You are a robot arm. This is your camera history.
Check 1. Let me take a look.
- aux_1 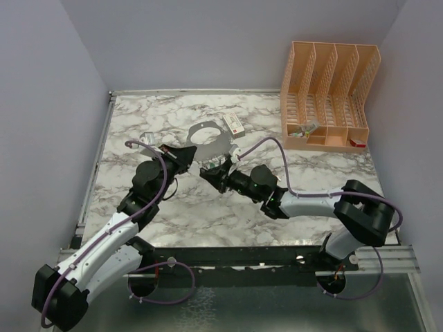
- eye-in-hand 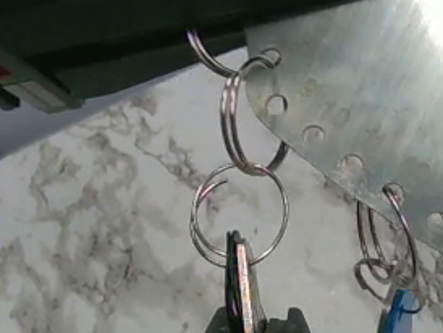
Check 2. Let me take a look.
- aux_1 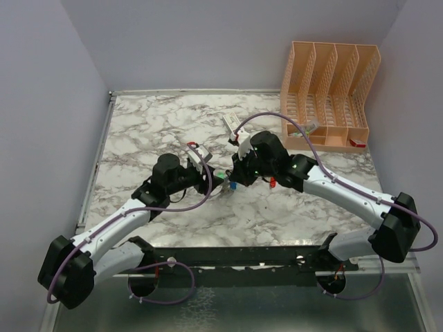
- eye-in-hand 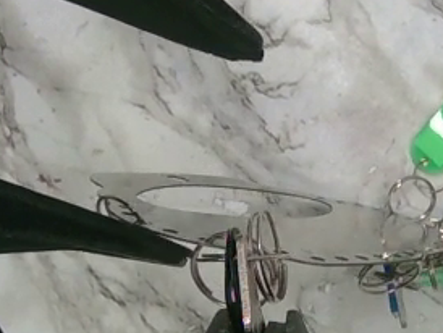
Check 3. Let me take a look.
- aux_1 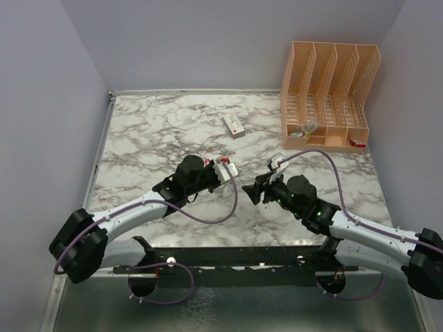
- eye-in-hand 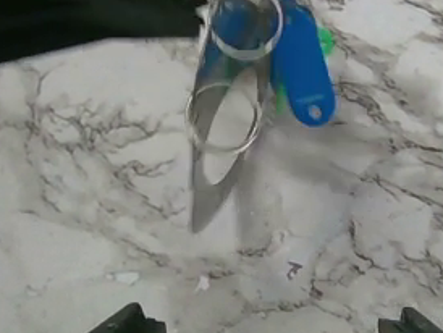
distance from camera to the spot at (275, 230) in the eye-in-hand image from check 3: 31.6 centimeters
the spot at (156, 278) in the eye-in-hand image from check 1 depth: 41.7 centimeters
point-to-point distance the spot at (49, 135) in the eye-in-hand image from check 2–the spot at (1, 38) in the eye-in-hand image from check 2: 6.7 centimeters
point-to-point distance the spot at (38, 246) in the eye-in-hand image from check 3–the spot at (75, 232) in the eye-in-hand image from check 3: 2.2 centimeters
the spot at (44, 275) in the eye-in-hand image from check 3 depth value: 34.4 centimeters
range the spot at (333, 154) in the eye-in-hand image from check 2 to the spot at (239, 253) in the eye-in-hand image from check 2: 20.6 centimeters
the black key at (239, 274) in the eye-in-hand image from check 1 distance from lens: 11.9 centimeters
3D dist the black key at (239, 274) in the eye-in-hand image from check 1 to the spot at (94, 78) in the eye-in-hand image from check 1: 5.6 centimeters
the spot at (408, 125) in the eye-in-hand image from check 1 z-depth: 12.1 centimeters
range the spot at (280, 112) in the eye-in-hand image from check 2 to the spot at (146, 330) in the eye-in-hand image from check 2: 13.5 centimeters
